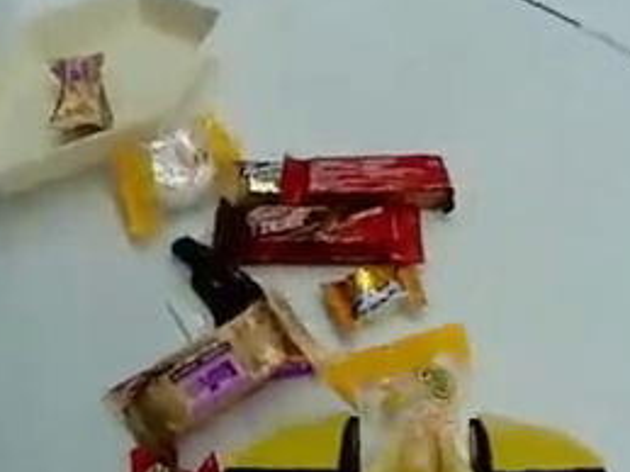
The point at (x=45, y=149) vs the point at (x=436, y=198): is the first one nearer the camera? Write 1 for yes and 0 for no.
0
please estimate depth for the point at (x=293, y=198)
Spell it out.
Twenty-five centimetres.
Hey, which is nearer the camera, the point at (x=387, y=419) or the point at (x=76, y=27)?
The point at (x=387, y=419).
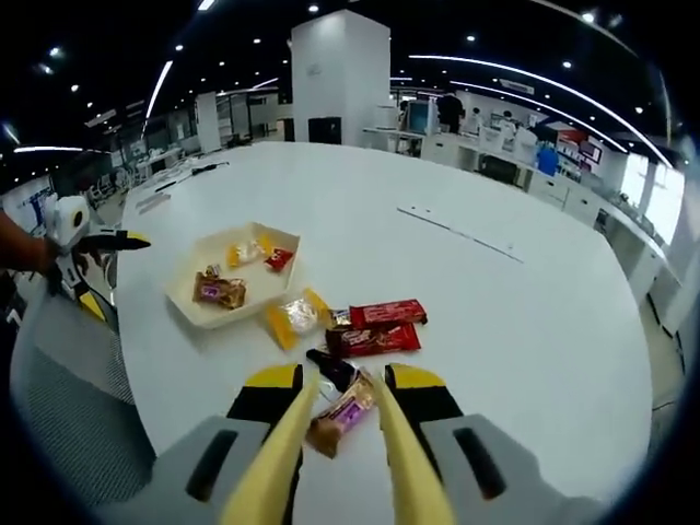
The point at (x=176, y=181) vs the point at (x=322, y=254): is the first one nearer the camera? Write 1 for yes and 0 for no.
0
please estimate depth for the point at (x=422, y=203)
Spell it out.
Fifty-three centimetres.
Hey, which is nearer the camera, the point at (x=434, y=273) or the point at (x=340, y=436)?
The point at (x=340, y=436).
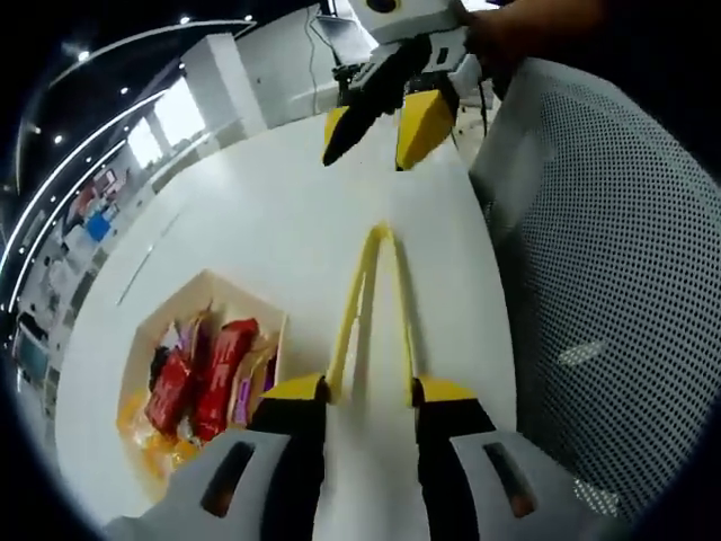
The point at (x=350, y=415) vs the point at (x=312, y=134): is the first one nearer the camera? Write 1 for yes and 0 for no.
1
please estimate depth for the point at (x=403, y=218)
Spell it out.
Twenty-one centimetres.
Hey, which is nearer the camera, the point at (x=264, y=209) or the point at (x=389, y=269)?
The point at (x=389, y=269).
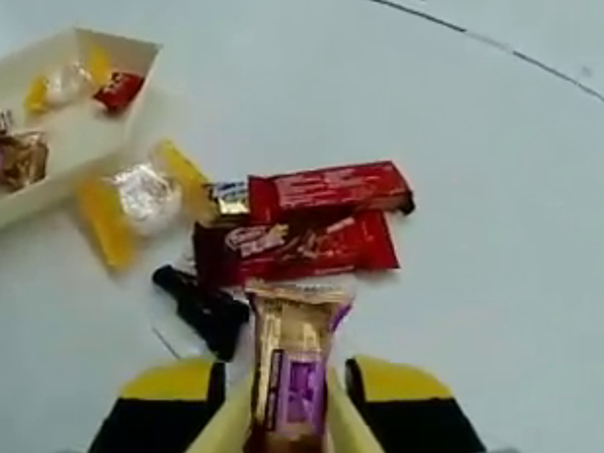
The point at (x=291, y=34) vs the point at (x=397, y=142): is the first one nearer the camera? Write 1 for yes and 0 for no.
0
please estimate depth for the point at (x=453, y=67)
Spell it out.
Thirty-two centimetres.
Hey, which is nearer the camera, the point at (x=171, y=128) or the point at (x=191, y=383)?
The point at (x=191, y=383).
